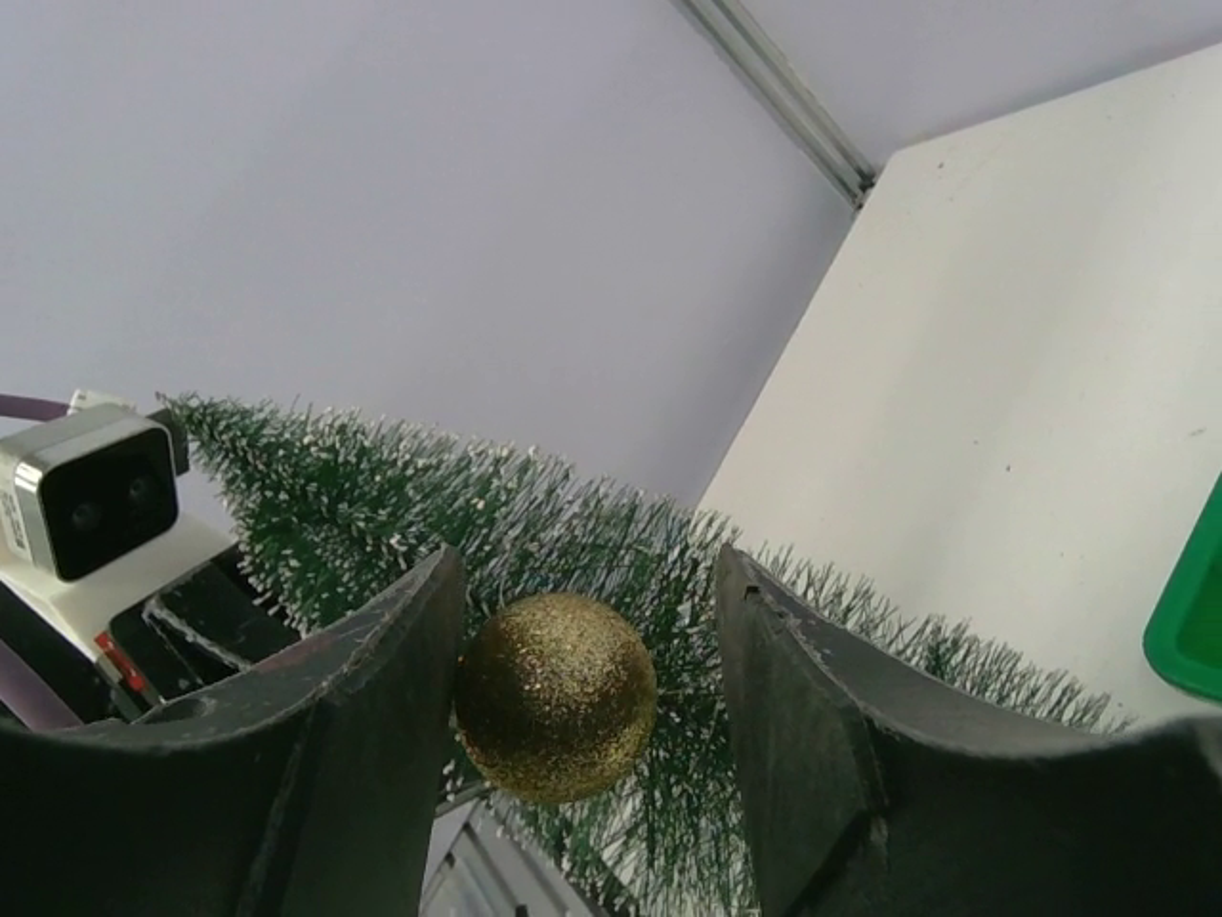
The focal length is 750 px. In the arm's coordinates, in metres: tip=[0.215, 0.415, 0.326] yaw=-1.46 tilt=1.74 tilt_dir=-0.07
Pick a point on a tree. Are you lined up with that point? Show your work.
Tree: at (340, 497)
Going straight down, the gripper lands: below the image
Error right in the image: about -0.050 m
Error up in the image: about 0.034 m
Image right, in the arm's axes = (cos(yaw), sin(yaw)) = (cos(-1.46), sin(-1.46)) = (0.111, -0.994)
Image up, in the arm's axes = (-sin(yaw), cos(yaw)) = (0.994, 0.111)
Move = error right * image right + error up * image up = -0.050 * (0.111, -0.994) + 0.034 * (0.994, 0.111) = (0.028, 0.053) m
Goal = tip + move = (0.215, 0.415) + (0.028, 0.053) = (0.243, 0.468) m
Length of the move = sqrt(0.028^2 + 0.053^2) = 0.060 m
Lined up (within 0.02 m)? 0.060 >= 0.02, so no
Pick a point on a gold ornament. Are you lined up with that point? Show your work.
Gold ornament: at (558, 682)
Going straight down, the gripper lands: below the image
Error right in the image: about -0.010 m
Error up in the image: about -0.022 m, after correcting for the viewing angle (in raw pixels, the point is above the landing spot)
Image right, in the arm's axes = (cos(yaw), sin(yaw)) = (cos(-1.46), sin(-1.46)) = (0.111, -0.994)
Image up, in the arm's axes = (-sin(yaw), cos(yaw)) = (0.994, 0.111)
Move = error right * image right + error up * image up = -0.010 * (0.111, -0.994) + (-0.022) * (0.994, 0.111) = (-0.023, 0.007) m
Goal = tip + move = (0.215, 0.415) + (-0.023, 0.007) = (0.192, 0.422) m
Length of the move = sqrt((-0.023)^2 + 0.007^2) = 0.024 m
Lined up (within 0.02 m)? 0.024 >= 0.02, so no
